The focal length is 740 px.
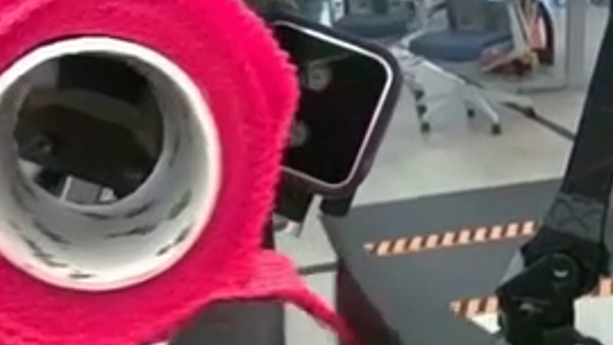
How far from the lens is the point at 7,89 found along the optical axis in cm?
8.9

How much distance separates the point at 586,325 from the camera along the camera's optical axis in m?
2.343

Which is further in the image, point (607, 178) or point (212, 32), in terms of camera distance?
point (607, 178)

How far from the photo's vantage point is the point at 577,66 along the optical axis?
481.0cm

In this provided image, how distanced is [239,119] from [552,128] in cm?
433.5

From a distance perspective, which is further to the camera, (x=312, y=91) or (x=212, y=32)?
(x=312, y=91)

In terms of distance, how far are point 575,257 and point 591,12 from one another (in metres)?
4.928

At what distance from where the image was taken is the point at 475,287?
2.573m

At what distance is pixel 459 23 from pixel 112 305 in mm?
4622

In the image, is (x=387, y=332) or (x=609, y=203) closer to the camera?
(x=387, y=332)

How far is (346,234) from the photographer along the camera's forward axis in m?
3.070

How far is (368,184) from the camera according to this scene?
3565mm

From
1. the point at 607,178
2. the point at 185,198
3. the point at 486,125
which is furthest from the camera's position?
the point at 486,125

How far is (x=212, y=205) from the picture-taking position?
0.096 metres

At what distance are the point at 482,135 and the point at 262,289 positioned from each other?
417.2 cm

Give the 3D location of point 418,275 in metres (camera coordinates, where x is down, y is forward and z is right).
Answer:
(0.368, 2.675, 0.393)

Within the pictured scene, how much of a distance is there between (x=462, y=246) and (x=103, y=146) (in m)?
2.835

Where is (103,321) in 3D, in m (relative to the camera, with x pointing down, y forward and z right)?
(0.020, 0.098, -0.028)

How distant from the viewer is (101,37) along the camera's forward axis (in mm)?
90

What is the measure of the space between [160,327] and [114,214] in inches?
0.85

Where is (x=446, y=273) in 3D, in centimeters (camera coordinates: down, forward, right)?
(35.9, 267.6, 48.9)

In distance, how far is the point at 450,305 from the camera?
2467mm

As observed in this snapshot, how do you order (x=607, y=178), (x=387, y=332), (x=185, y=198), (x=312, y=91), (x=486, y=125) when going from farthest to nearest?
(x=486, y=125), (x=607, y=178), (x=312, y=91), (x=185, y=198), (x=387, y=332)
